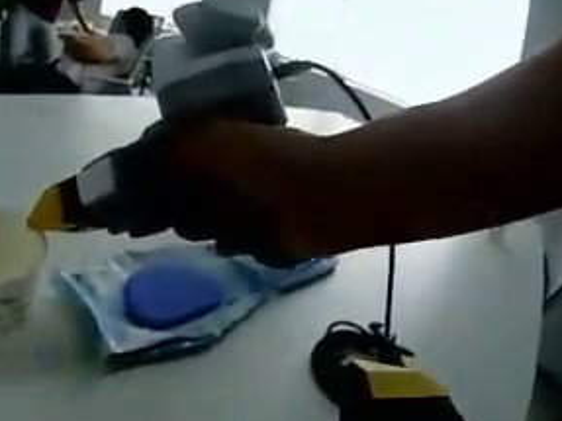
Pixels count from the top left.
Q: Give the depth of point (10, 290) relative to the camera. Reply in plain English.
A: That's 23 cm.
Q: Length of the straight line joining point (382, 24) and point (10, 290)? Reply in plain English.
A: Around 251 cm.
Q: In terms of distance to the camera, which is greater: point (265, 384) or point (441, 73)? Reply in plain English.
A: point (441, 73)
